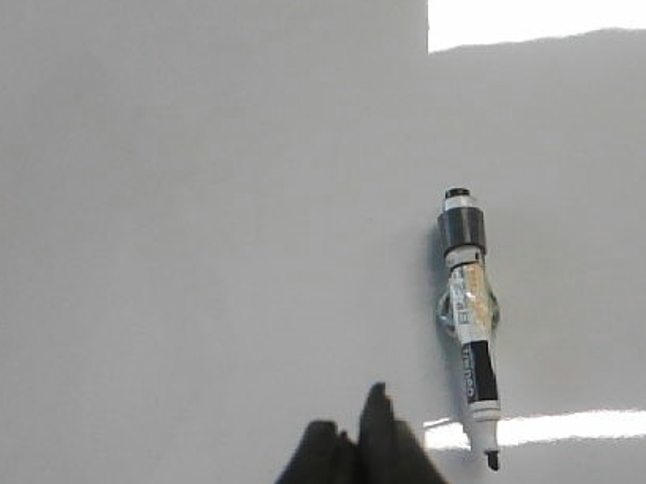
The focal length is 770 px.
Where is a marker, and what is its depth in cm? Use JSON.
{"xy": [466, 309], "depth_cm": 37.3}
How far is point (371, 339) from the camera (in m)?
0.395
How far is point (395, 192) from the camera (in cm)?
41.4
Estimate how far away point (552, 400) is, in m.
0.384
